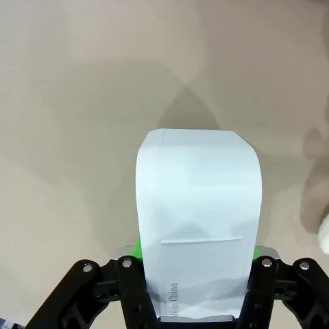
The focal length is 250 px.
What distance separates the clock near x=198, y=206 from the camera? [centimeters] The depth is 8.3 centimeters.
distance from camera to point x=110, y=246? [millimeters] Somewhere near 182 millimeters.
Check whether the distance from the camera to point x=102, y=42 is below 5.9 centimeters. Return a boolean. False
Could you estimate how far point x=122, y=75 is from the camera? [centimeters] 14.4 centimeters, roughly.
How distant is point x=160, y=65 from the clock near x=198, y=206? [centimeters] ~9.5 centimeters
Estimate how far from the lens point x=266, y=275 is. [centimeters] It's roughly 8.8 centimeters from the lens.
